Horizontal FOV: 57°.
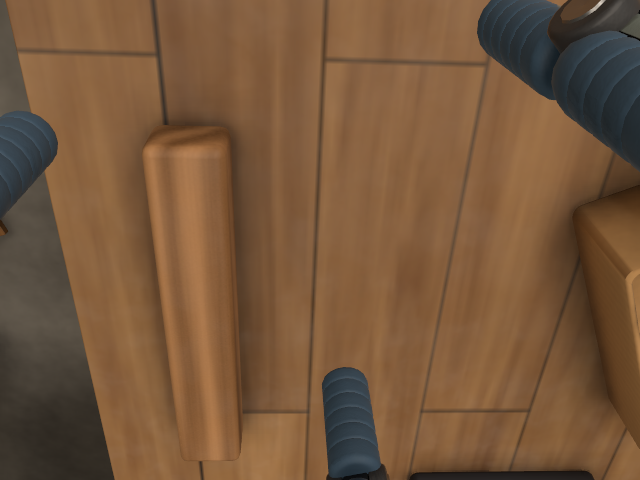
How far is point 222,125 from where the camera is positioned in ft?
1.48

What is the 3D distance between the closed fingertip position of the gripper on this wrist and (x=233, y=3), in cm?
28.9

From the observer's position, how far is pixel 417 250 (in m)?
0.52

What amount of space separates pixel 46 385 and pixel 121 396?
132.4 centimetres

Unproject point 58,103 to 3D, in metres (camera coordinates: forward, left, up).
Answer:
(0.437, 0.195, 0.102)

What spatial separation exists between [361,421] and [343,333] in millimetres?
389

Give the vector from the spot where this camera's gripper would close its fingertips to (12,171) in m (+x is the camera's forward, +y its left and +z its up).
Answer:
(-0.038, 0.060, 0.005)

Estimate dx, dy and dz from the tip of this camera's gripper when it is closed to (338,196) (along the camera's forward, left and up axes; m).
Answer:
(0.322, -0.023, 0.026)

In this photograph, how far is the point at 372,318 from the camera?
0.56 metres

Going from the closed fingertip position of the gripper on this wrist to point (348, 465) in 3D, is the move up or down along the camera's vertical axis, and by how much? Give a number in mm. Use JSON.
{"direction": "down", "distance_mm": 75}

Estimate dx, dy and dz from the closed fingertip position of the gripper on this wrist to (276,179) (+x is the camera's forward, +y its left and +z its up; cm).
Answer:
(31.1, 2.8, 3.9)

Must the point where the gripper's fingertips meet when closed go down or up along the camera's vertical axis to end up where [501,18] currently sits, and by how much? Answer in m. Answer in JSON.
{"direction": "up", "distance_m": 0.038}

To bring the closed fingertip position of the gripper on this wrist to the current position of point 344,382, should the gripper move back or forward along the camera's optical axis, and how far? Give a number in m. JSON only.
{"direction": "forward", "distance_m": 0.026}

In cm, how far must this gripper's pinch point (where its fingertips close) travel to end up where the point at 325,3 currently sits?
28.7

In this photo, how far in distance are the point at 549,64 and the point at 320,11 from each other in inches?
12.94

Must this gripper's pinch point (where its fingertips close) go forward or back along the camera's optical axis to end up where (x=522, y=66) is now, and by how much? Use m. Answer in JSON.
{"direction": "back", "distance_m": 0.051}

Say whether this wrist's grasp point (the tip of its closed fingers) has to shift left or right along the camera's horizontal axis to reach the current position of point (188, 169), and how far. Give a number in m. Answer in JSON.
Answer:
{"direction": "left", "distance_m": 0.086}

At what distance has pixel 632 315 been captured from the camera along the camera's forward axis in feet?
1.44

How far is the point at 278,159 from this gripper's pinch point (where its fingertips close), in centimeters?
30.8

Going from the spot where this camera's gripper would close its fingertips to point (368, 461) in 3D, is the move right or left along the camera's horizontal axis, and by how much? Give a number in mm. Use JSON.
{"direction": "right", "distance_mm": 21}
